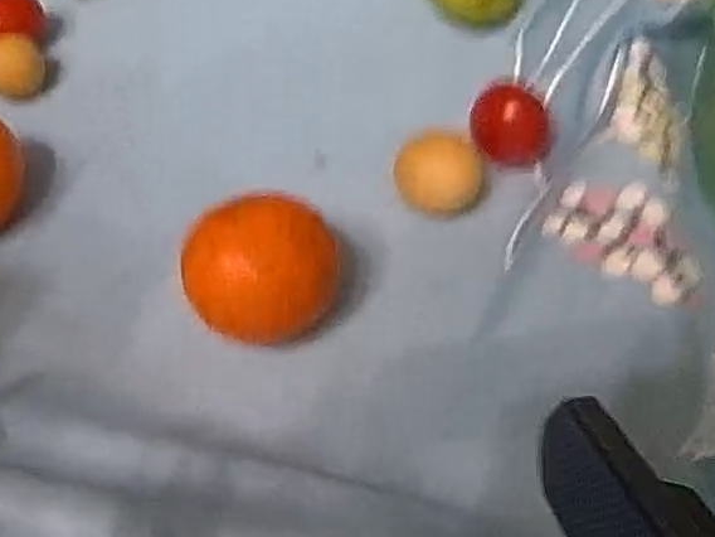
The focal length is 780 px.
With pixel columns counted from the left edge, is the red tomato at (511, 122)'s column minus the centre column negative or positive?
Answer:
positive
If you kept only the pixel columns with index below width / 2, would the red tomato at (511, 122) still be visible?
Answer:
no
